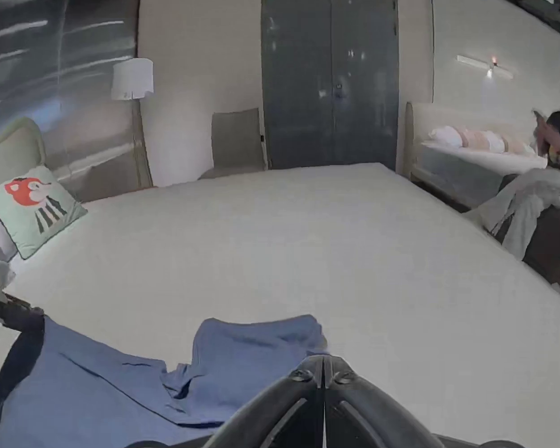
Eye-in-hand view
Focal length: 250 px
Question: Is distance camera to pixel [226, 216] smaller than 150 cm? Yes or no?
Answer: Yes

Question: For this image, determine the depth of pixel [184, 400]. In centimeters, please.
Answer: Roughly 21.1 cm

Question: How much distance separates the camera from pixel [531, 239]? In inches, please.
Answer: Roughly 32.3 in

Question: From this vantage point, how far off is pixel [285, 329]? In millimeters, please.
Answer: Roughly 289 mm

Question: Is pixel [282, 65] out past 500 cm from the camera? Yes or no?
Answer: No

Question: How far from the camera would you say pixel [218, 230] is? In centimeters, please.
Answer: Roughly 61.4 cm

